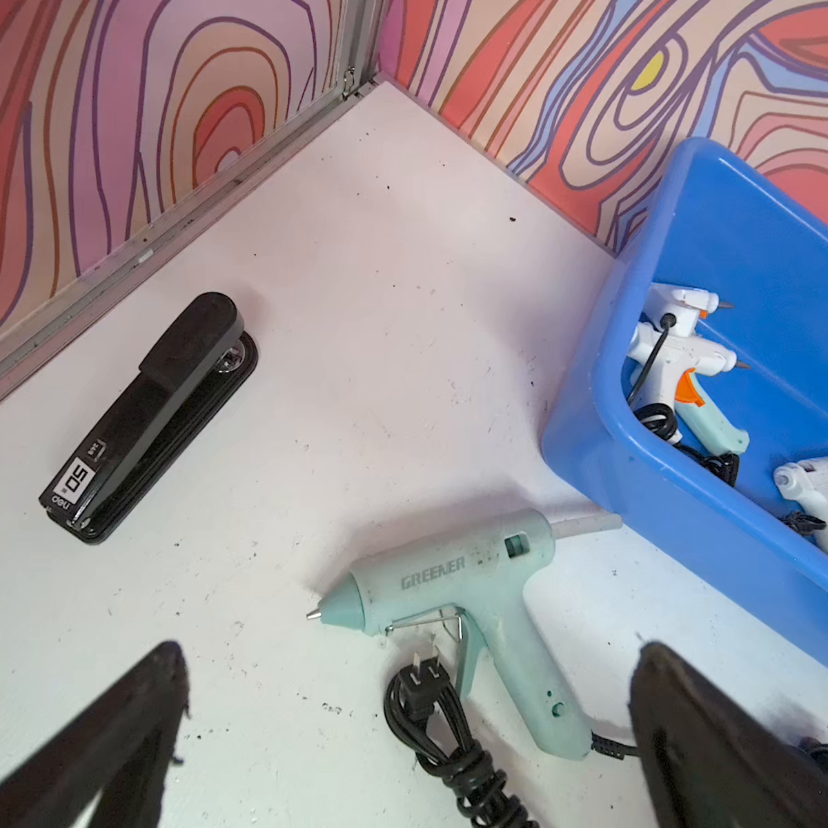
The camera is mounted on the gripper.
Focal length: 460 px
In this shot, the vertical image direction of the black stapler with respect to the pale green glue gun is up.
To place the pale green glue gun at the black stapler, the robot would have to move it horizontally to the left in the image.
